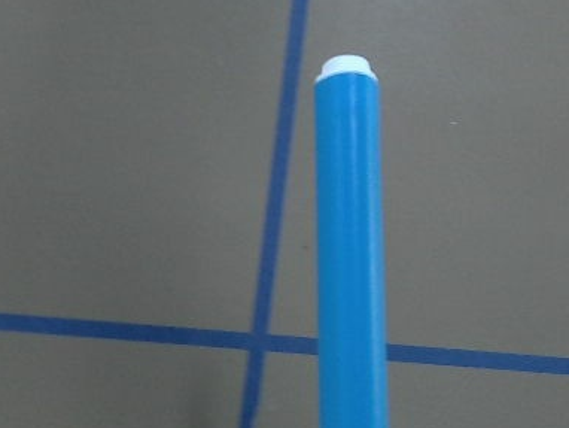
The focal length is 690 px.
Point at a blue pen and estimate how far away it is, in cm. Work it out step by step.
Location: (352, 354)
Edge pixels: (319, 306), (383, 305)
Apparent size = √((383 - 319)² + (306 - 305)²) = 64 px
Actual size ≈ 1.3 cm
Distance from the camera = focal length × actual size / apparent size = 690 × 1.3 / 64 = 14.0 cm
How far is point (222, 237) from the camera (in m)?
0.399
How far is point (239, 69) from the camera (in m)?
0.407
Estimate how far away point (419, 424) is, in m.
0.395
